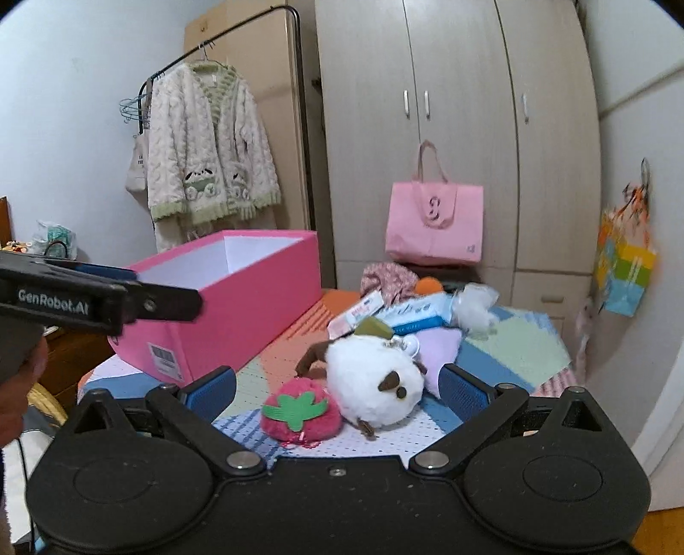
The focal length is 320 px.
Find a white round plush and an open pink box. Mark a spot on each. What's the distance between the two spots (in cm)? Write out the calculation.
White round plush: pixel (372, 384), depth ≈ 23.7 cm
Open pink box: pixel (240, 295), depth ≈ 33.5 cm
Difference in the image plane ≈ 14.9 cm
Depth difference = 33.5 − 23.7 = 9.8 cm
Total distance = √(difference in the image plane² + depth difference²) = √(14.9² + 9.8²) = 17.8 cm
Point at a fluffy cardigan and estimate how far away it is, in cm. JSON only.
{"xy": [205, 158], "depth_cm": 99.5}
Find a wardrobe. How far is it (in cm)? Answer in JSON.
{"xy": [462, 128], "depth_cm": 92.9}
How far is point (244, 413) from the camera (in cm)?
28.0
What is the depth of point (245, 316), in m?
0.35
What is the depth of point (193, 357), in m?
0.28
